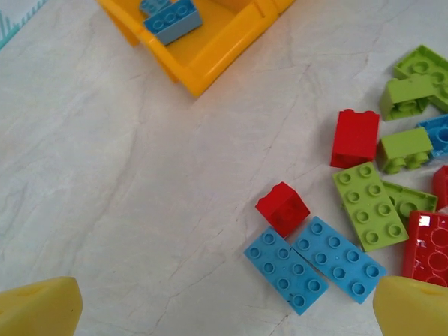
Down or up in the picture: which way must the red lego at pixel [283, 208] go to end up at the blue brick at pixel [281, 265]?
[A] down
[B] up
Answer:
A
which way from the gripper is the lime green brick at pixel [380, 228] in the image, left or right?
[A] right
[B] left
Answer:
A
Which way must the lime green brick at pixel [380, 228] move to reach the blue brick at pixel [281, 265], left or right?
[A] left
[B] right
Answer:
A
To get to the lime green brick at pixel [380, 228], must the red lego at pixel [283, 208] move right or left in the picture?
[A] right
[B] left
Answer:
A
